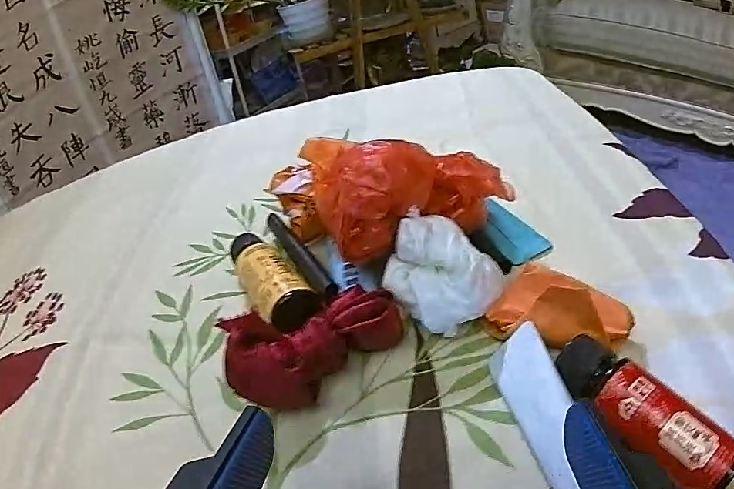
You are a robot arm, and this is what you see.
[request] Is the white wad thinner than 0.08 meters across?
A) Yes B) No
[reply] A) Yes
[request] is the red bottle at pixel 664,421 closer to the camera than the yellow bottle at pixel 271,283 or farther? choose one please
A) farther B) closer
[reply] B) closer
[request] Getting the red bottle at pixel 664,421 to the white card means moving it which way on screen, right or left?
A) left B) right
[reply] A) left
[request] Which way must the red bottle at pixel 664,421 move to reach the white wad, left or right?
A) right B) left
[reply] B) left
